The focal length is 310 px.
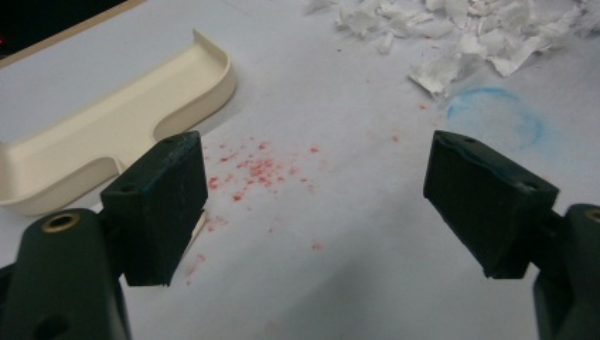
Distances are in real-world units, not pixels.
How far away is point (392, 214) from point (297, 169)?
0.06m

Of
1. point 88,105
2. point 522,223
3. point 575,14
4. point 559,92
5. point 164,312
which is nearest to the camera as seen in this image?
point 522,223

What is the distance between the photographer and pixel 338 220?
0.15 m

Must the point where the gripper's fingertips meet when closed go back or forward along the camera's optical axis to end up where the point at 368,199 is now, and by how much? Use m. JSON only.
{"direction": "forward", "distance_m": 0.043}

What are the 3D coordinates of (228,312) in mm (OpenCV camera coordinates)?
(-31, 61, 131)

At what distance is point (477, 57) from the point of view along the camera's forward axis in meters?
0.18

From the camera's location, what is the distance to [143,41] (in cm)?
30.3

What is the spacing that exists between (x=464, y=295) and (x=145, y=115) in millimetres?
227

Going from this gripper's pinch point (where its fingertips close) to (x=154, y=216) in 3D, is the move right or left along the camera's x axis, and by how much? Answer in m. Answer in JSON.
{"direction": "left", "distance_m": 0.040}

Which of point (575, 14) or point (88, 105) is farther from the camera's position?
point (88, 105)

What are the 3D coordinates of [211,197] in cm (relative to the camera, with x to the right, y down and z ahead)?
(-4.9, 1.5, 17.0)

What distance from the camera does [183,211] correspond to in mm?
90

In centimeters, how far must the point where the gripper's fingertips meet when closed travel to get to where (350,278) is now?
5.8

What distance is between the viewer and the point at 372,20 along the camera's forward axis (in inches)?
9.62

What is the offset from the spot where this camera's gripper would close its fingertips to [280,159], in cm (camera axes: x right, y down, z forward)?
(-1.6, -0.2, 6.9)

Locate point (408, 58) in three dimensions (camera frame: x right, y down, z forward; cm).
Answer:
(7.4, -7.6, 20.9)

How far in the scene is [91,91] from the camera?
0.863 feet

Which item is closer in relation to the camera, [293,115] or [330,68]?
[293,115]

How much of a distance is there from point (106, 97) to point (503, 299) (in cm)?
28.8

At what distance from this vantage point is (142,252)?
0.07 meters

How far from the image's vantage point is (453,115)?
17.2 centimetres

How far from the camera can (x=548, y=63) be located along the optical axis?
0.18 m

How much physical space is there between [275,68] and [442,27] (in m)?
0.12

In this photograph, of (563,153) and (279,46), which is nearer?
(563,153)

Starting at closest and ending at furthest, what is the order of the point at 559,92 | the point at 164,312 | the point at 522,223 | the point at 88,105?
the point at 522,223
the point at 164,312
the point at 559,92
the point at 88,105

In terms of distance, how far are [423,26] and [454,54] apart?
0.05m

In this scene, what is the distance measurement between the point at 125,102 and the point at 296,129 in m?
0.15
